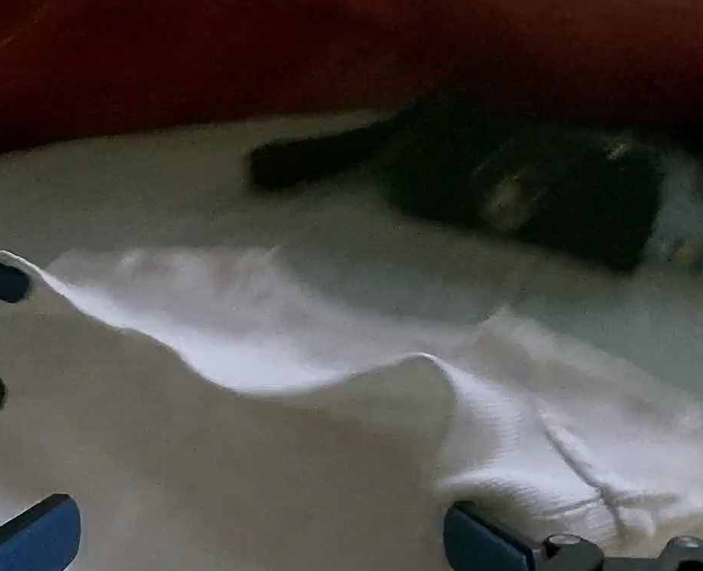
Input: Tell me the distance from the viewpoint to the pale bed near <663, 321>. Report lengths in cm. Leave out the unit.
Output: 31.0
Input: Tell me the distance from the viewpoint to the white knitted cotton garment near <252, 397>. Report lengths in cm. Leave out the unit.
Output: 26.1
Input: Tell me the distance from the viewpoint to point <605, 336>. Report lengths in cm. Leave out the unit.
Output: 30.1
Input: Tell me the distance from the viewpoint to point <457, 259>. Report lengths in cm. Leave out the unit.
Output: 38.3
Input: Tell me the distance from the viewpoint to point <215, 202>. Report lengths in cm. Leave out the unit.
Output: 50.8
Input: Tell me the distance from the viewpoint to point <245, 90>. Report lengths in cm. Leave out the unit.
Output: 70.6
